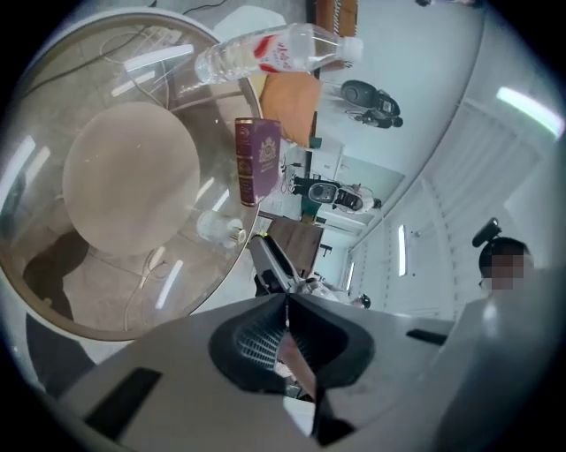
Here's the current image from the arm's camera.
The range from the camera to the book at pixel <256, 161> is 0.31 meters.
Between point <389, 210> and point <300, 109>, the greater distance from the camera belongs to point <389, 210>.
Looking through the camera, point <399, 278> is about 2.49 meters away.
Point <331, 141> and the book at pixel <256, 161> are 3.30 meters apart.
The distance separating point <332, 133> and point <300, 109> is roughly 2.58 meters.
